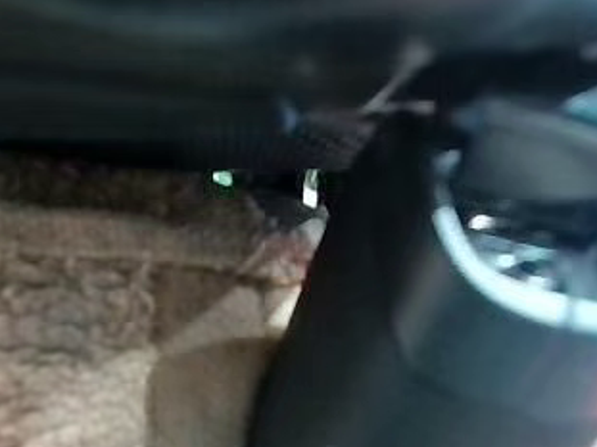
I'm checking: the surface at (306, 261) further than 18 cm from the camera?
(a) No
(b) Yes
(a) No

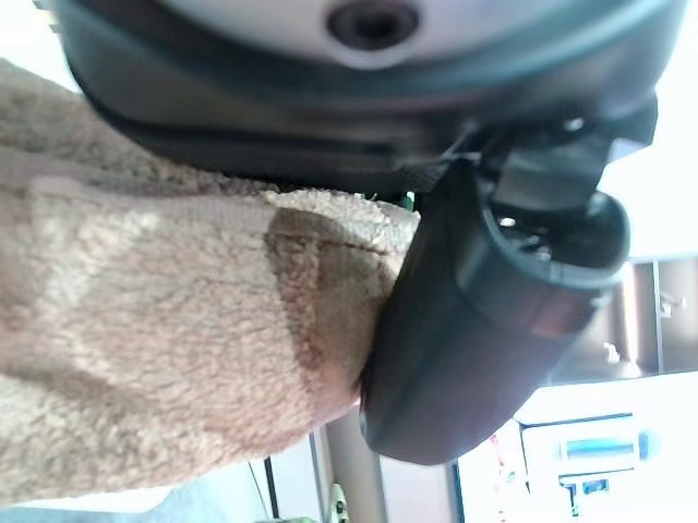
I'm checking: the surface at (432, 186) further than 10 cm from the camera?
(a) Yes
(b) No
(b) No

